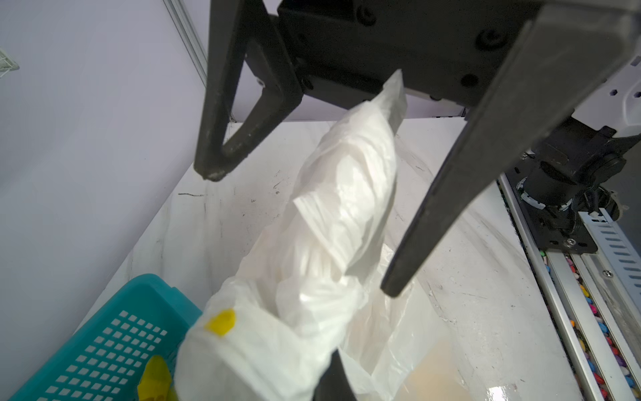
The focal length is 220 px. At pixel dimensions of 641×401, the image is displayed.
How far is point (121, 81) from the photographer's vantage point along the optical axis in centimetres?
45.0

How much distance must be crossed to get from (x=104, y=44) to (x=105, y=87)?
7.3 cm

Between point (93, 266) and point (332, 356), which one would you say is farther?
point (93, 266)

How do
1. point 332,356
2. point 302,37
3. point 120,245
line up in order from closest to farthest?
point 332,356
point 302,37
point 120,245

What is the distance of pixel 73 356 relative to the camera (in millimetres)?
258

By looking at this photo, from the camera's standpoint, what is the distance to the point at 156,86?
0.52 meters

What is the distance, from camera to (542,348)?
279 millimetres

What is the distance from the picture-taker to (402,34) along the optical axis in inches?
3.11

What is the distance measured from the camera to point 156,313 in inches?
12.48

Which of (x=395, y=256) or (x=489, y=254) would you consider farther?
(x=489, y=254)

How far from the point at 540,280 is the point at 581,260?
0.230 ft

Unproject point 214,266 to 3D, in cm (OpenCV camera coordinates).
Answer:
(-18.3, 11.8, 41.2)

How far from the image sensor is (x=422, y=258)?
6.9 centimetres

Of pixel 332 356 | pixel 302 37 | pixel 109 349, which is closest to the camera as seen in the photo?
pixel 332 356

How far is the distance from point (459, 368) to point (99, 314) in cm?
44.5

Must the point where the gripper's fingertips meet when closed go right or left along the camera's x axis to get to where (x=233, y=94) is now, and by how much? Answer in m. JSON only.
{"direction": "left", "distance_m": 0.035}

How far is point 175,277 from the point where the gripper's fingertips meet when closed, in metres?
0.41

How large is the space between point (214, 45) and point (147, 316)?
0.36 m

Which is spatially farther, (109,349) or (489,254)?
(489,254)

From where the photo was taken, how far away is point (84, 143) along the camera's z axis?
39.6 centimetres

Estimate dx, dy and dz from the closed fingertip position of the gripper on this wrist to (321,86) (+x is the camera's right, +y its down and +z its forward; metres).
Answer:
(0.005, -0.109, 0.033)

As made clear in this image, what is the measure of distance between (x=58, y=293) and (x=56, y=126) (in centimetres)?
25.4

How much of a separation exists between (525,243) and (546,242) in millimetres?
24

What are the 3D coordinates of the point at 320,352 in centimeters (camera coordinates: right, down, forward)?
(0.2, 3.9, 6.0)

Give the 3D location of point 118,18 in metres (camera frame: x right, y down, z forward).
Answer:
(-0.383, -0.326, 0.437)

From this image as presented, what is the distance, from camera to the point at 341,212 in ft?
0.23

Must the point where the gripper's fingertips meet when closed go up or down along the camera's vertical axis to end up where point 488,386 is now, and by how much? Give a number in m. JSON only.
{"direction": "down", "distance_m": 0.157}
